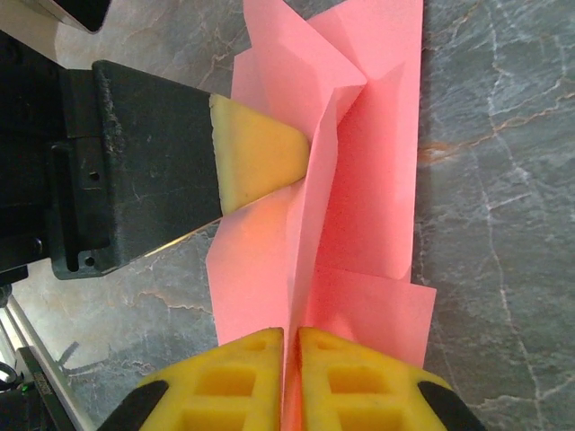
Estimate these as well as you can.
Operator: Determine if the end effector, advanced 5 cm along its pointing direction, would still be short of the paper seen at (368, 180).
Robot: no
Operator: Is the tool tip left of the paper seen at (368, 180)?
Robot: yes
Operator: In the picture from the camera on the wrist, what's the up/down difference between the paper seen at (368, 180) and the gripper's direction line? Answer in cm.
Robot: Nudge it 3.4 cm up.
